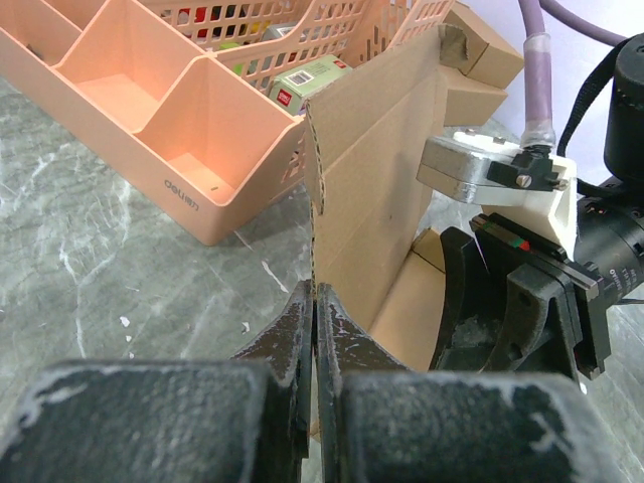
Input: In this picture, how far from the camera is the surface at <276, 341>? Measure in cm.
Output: Somewhere near 9.1 cm.
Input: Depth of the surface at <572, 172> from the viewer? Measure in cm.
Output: 16.8 cm, roughly.
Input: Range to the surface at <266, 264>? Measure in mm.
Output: Approximately 292 mm.
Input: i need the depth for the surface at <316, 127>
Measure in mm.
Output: Depth: 124 mm.
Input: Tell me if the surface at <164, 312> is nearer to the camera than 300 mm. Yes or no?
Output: yes
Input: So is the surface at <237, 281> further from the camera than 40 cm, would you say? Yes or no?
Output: no
